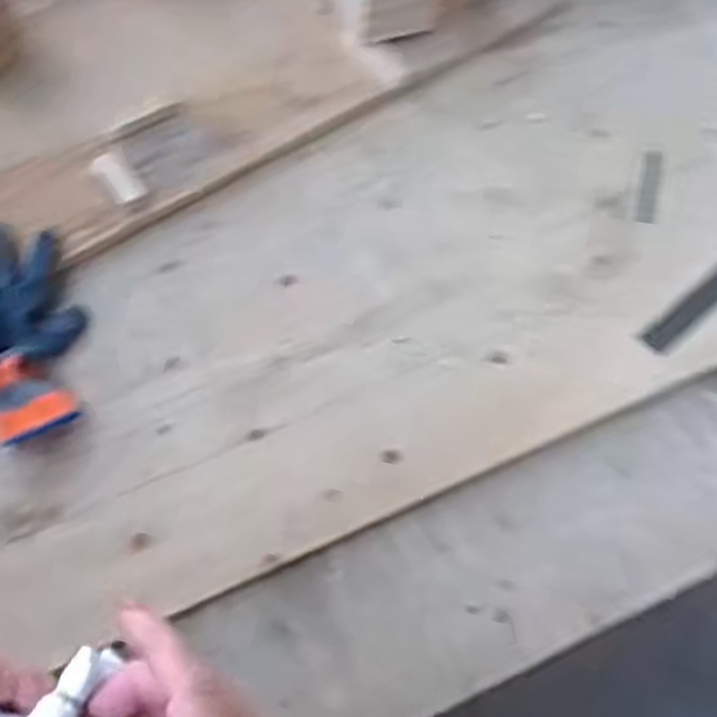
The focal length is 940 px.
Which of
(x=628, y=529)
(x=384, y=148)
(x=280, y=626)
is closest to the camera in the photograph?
(x=280, y=626)

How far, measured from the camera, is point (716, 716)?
4.630ft

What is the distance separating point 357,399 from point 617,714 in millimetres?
784

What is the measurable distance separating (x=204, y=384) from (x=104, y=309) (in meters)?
0.111

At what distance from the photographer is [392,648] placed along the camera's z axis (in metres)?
0.771

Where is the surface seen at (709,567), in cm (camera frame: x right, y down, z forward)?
(27.2, 16.0, 84.0)

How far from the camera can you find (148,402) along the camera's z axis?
795 millimetres

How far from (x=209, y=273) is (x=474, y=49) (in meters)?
0.433

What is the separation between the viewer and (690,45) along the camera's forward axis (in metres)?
1.074

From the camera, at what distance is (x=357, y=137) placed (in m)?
0.971

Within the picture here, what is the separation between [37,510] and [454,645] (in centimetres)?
33.9

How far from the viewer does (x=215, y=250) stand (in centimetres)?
86.7

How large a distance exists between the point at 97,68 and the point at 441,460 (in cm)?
51.7

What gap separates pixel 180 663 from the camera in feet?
1.136

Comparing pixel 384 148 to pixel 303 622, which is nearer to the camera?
pixel 303 622

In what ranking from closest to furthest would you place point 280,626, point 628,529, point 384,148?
point 280,626
point 628,529
point 384,148

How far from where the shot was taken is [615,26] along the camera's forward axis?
42.56 inches

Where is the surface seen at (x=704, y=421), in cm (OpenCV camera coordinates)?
(29.1, 4.8, 89.2)

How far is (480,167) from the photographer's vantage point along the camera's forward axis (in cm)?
97.8

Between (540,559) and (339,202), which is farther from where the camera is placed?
(339,202)

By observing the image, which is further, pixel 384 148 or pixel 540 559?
pixel 384 148

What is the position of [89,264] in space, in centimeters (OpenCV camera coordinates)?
(-24.3, -8.4, 82.5)

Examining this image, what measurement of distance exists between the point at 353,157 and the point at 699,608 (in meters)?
0.844
